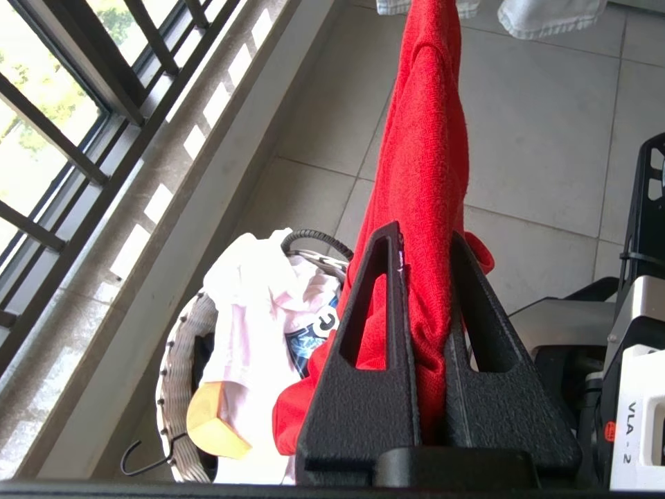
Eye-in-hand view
Q: How far does pixel x=249, y=324 lie from the point of view of this shot? Use a full sentence.
A: The range from the camera to pixel x=249, y=324 is 680 mm.
Q: Depth to pixel x=305, y=69, please. Use a full sentence.
A: The z-distance from the camera to pixel x=305, y=69 is 1242 mm.
Q: What is the depth value of pixel x=616, y=116? Use a full sentence.
A: The distance from the camera to pixel x=616, y=116 comes out to 1160 mm.
Q: How long would a straight line from pixel x=249, y=324 to pixel x=305, y=69 be? Use a full sentence.
A: The Euclidean distance from pixel x=249, y=324 to pixel x=305, y=69 measures 823 mm.
